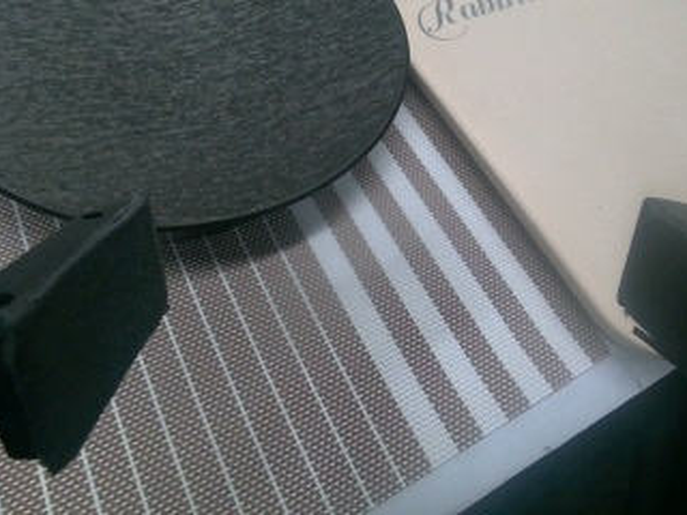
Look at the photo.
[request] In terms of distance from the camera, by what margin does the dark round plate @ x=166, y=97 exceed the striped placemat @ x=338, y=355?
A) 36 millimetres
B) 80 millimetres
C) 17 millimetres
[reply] A) 36 millimetres
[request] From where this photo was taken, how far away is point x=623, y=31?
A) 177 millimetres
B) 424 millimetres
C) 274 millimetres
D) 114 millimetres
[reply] C) 274 millimetres
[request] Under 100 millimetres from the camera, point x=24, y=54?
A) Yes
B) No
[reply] B) No
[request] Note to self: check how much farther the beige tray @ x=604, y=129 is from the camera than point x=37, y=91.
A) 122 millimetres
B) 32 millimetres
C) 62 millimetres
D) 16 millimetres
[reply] B) 32 millimetres
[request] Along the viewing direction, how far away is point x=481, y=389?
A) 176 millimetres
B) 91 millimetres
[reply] A) 176 millimetres
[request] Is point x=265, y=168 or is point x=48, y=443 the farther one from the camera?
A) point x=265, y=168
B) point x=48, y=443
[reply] A) point x=265, y=168
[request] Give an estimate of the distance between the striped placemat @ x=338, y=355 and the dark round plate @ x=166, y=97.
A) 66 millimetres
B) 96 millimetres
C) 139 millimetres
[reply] C) 139 millimetres
